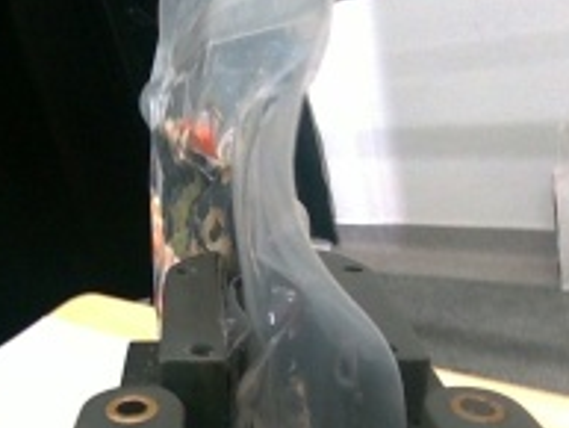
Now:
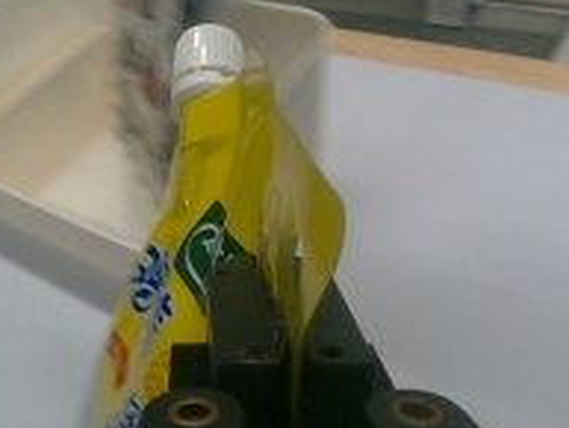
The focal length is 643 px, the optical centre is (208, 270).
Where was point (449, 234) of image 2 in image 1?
out of view
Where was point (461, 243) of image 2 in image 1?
out of view
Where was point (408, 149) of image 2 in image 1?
out of view
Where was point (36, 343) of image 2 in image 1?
out of view
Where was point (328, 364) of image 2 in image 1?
on the gripper
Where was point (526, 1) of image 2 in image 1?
out of view
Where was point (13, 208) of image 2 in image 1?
out of view
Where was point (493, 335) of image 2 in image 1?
out of view
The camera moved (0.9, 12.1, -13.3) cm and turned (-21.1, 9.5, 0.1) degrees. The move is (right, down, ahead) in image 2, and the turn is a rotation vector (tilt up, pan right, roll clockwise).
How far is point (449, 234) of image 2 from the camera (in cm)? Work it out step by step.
In image 1: out of view, so can't triangulate
Estimated depth ≈ 32.2 cm
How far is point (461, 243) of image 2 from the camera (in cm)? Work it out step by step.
In image 1: out of view, so can't triangulate
Estimated depth ≈ 31.6 cm
